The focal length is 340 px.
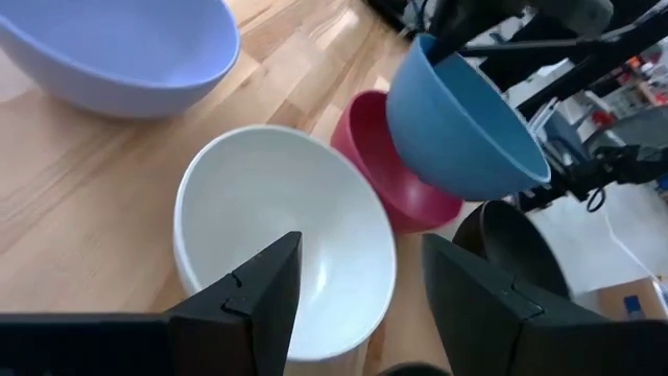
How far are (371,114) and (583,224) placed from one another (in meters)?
4.081

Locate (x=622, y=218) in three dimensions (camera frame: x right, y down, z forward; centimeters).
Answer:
(347.0, 33.7, 405.0)

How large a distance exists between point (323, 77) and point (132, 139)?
257 millimetres

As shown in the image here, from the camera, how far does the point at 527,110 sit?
72.0 centimetres

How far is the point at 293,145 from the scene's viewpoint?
0.811ft

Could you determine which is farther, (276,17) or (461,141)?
(276,17)

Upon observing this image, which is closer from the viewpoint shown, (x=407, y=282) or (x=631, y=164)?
(x=407, y=282)

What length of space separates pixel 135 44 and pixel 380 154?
26.0cm

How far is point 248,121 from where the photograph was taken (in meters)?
0.327

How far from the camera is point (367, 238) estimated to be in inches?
9.98

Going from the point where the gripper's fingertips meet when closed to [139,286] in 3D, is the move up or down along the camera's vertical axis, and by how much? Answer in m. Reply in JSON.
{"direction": "down", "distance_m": 0.041}

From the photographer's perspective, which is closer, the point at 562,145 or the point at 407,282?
the point at 407,282

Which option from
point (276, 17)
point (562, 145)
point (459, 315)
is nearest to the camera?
point (459, 315)

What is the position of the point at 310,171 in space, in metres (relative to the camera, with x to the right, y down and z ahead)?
(-0.020, -0.015, 0.261)

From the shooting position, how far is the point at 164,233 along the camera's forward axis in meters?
0.232

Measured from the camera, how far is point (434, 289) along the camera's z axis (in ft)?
0.304

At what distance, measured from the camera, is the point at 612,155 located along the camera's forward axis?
755 millimetres

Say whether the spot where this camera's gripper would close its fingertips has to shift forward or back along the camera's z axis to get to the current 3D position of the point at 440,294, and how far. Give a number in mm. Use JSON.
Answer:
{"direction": "back", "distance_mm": 21}

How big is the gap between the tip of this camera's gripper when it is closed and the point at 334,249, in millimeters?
159

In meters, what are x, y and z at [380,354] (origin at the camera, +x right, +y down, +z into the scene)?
(0.038, 0.140, 0.288)

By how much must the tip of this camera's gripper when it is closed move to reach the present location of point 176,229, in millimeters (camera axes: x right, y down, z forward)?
(-88, 0, 55)

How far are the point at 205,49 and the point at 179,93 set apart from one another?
8.5 cm

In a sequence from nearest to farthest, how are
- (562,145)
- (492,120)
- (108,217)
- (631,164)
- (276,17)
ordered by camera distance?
(108,217)
(492,120)
(276,17)
(631,164)
(562,145)

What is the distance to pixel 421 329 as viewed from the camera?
33.0 cm

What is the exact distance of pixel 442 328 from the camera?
8.9 centimetres

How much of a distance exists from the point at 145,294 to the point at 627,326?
234mm

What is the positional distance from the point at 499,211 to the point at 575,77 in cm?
44.4
